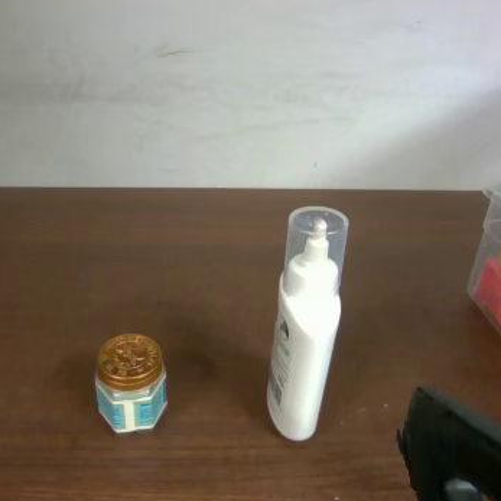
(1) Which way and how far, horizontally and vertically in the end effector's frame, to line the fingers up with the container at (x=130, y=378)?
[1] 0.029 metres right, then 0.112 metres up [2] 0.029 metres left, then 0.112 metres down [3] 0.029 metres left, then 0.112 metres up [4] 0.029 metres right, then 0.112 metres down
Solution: 2
